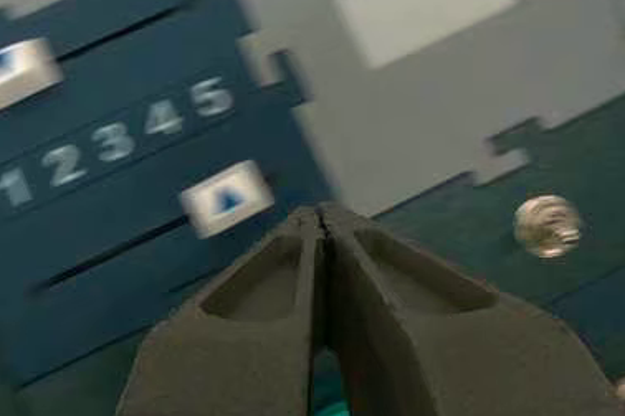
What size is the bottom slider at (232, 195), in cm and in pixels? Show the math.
Real span ≈ 2.2 cm
Endpoints: (189, 217), (263, 180)
Span in pixels = √((263 - 189)² + (217 - 180)²) = 83 px
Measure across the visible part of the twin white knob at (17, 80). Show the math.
Real span ≈ 1.4 cm
Endpoints: (2, 49), (26, 98)
Span in pixels = √((26 - 2)² + (98 - 49)²) = 55 px
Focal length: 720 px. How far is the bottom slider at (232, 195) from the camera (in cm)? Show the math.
Distance = focal length · real span / span in pixels = 720 · 2.2 / 83 = 19.1 cm
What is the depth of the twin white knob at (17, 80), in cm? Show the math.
Distance = focal length · real span / span in pixels = 720 · 1.4 / 55 = 18.3 cm
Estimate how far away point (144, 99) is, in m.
0.200
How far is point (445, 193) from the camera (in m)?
0.199
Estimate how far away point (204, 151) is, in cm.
19.8
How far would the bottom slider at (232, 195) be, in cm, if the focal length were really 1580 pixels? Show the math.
Distance = focal length · real span / span in pixels = 1580 · 2.2 / 83 = 41.9 cm
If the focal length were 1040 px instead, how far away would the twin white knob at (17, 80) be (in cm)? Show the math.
Distance = focal length · real span / span in pixels = 1040 · 1.4 / 55 = 26.5 cm
